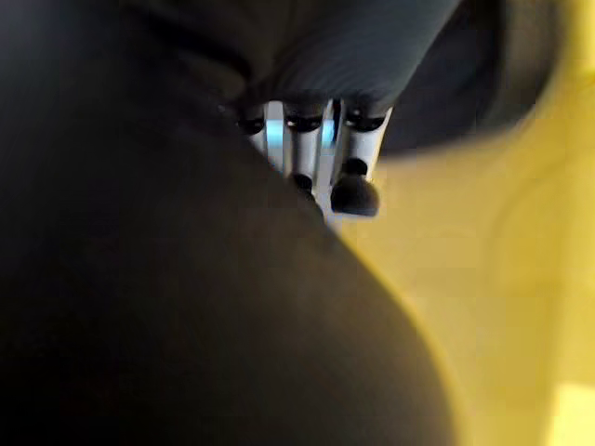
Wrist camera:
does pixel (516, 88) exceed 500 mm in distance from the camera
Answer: No
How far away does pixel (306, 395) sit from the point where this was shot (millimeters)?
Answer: 50 mm
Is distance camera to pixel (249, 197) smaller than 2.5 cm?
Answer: No
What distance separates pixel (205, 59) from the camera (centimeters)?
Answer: 6.4 cm
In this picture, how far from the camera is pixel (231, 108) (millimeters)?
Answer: 92 mm
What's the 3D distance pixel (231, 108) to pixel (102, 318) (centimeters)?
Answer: 7.3 cm
